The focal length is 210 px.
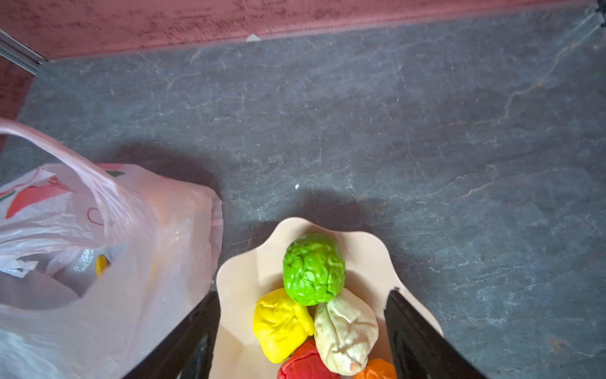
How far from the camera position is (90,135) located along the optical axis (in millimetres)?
431

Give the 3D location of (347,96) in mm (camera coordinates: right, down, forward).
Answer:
(81, -137, 358)

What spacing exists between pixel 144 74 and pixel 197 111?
0.561 feet

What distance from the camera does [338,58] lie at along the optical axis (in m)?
0.38

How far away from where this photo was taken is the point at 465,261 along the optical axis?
270 millimetres

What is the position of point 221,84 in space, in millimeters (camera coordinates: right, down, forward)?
(-149, -178, 409)

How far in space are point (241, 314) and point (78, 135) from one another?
484 mm

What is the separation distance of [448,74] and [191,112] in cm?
44.7

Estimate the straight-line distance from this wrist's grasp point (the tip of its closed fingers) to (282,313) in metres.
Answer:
0.16

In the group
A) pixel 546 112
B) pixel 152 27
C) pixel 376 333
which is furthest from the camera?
pixel 152 27

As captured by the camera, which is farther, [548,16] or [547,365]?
[548,16]

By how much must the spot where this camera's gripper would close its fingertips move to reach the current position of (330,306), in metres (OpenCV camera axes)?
(0.035, 0.071, 0.132)

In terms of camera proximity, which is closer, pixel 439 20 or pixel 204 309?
pixel 204 309

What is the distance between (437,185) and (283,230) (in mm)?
221

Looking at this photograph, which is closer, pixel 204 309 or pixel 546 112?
pixel 204 309

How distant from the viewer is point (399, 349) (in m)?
0.08

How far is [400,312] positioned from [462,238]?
0.26 m

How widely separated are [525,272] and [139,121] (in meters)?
0.65

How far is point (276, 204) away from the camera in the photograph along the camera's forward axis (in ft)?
1.08

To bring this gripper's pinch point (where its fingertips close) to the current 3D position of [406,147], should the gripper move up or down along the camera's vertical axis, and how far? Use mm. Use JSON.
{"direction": "up", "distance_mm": 101}

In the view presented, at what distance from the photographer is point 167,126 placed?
15.93 inches

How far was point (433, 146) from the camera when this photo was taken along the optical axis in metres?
0.31

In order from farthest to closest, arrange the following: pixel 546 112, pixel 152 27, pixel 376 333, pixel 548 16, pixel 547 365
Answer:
pixel 152 27
pixel 548 16
pixel 546 112
pixel 547 365
pixel 376 333

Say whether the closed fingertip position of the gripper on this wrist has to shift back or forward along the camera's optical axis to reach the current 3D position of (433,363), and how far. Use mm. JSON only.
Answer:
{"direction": "back", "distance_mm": 32}

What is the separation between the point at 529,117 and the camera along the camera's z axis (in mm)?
301

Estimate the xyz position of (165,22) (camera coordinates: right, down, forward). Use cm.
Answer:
(-27.2, -30.8, 43.4)

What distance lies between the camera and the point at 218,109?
39.5 cm
